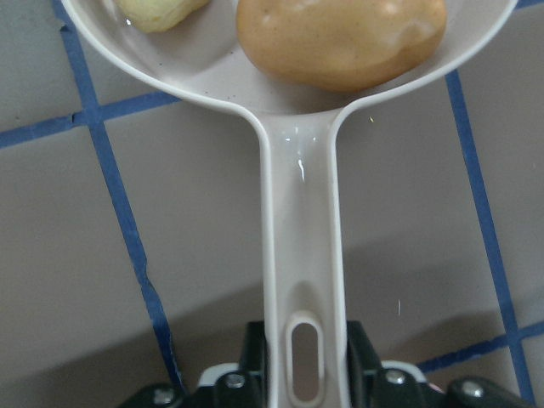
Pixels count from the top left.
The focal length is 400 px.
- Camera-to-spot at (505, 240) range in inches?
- 12 inches
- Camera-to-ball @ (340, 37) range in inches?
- 8 inches
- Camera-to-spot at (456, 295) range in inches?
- 12 inches
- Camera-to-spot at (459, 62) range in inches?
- 7 inches
